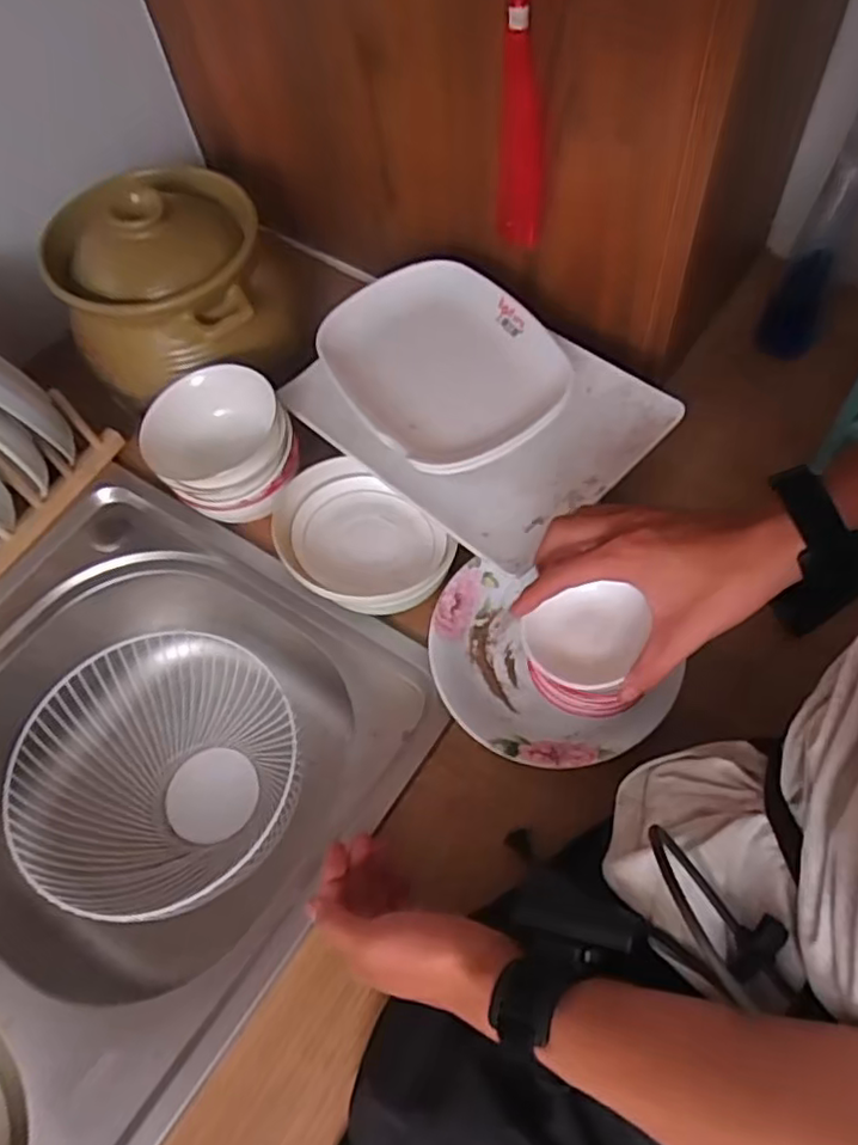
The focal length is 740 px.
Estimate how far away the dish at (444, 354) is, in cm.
58.4
